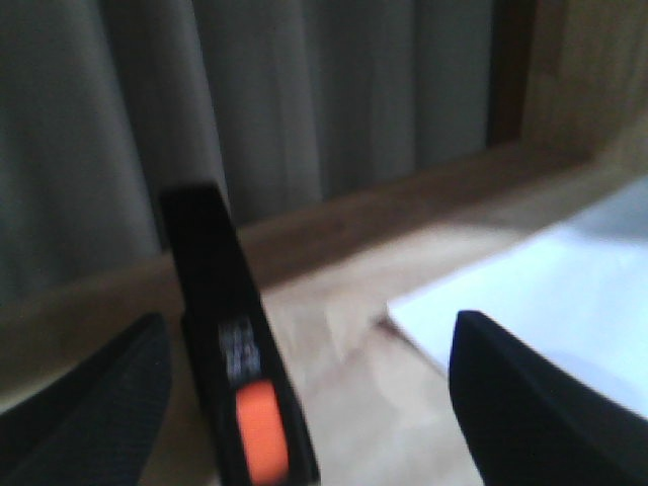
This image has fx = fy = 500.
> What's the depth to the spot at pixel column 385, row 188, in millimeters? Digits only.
493
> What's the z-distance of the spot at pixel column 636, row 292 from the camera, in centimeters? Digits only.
31.9
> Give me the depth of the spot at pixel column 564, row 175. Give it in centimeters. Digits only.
47.5
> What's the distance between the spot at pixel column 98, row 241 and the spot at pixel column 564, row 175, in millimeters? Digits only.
430
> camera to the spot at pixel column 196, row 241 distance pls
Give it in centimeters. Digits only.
26.3
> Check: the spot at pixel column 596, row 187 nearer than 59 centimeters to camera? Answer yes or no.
yes
